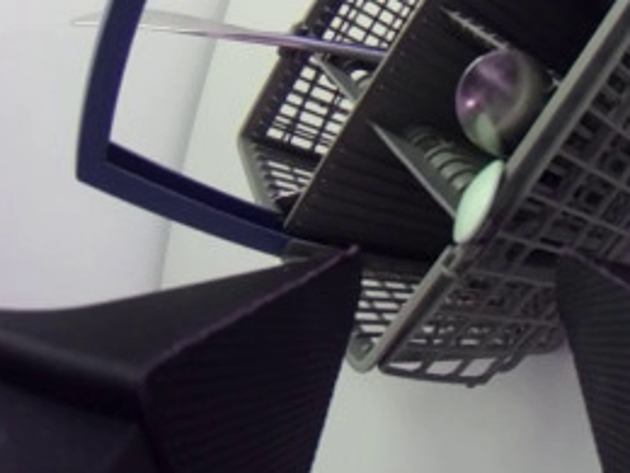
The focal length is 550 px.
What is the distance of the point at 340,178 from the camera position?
0.216 m

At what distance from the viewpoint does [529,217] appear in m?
0.155

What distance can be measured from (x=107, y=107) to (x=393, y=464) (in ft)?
0.850

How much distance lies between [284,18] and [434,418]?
1.328 feet

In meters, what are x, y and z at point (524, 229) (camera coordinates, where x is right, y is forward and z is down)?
(0.062, 0.155, -0.001)

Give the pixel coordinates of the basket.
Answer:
(531, 44)

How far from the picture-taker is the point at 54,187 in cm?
58.1

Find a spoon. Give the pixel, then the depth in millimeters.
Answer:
[488, 95], 134 millimeters

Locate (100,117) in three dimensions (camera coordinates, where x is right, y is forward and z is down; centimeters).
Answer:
(-6.8, 15.9, -3.3)

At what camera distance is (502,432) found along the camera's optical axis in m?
0.259

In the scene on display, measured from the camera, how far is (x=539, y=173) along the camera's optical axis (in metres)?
0.139

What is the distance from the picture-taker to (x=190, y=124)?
67.1 centimetres

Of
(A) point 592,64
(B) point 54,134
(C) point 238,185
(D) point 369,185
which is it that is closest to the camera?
(A) point 592,64

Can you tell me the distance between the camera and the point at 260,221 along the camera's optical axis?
0.217 meters

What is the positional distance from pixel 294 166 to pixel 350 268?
0.173 metres

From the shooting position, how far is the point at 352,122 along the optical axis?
20.1 centimetres

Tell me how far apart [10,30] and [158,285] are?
34.3 cm

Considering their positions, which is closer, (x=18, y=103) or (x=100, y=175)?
(x=100, y=175)

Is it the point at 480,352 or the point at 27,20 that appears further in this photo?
the point at 27,20
